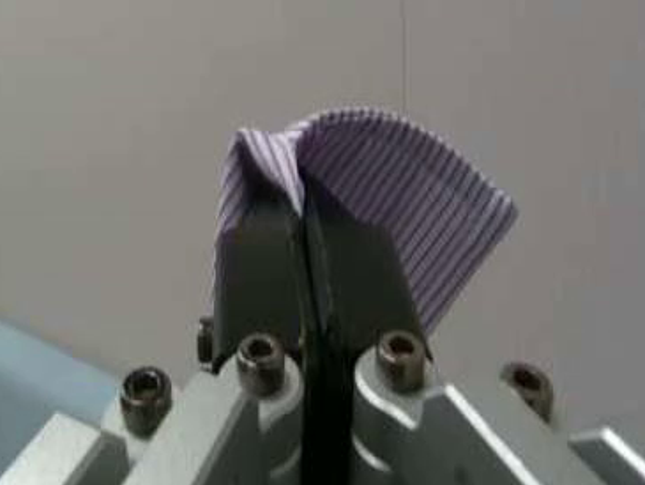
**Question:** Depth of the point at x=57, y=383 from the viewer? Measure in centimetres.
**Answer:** Close to 101.0 cm.

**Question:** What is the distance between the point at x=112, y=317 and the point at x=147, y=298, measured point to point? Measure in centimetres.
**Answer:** Around 10.9 cm, point to point.

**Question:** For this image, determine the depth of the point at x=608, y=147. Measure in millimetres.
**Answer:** Approximately 538 mm.

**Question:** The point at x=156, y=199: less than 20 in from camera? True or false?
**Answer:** False.

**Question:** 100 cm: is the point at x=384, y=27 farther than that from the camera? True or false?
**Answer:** False.

